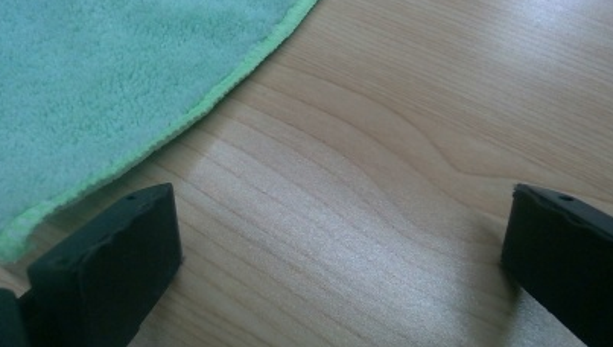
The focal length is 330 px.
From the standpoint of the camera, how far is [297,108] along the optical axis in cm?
12.0

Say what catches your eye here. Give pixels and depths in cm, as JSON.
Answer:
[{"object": "cloth", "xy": [104, 78], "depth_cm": 12.6}]

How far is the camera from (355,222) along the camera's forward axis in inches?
3.94

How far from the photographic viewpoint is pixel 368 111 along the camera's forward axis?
0.119 metres

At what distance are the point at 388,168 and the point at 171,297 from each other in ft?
0.249

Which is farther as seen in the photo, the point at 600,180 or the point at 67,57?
the point at 67,57

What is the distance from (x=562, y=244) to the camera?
68mm

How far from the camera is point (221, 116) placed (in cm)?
11.9

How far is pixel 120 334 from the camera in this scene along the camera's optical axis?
0.205 ft

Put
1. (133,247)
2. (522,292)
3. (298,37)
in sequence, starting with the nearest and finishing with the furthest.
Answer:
(133,247) → (522,292) → (298,37)

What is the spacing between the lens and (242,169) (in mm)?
109

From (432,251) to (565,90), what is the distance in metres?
0.086

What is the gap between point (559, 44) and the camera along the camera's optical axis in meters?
0.133

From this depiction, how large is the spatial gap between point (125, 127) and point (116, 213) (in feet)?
0.198

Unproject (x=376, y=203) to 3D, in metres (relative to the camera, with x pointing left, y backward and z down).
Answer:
(-0.022, -0.103, 0.009)

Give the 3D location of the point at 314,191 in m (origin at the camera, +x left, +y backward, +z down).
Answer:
(-0.002, -0.105, 0.006)

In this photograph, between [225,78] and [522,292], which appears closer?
[522,292]

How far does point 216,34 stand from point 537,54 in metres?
0.130
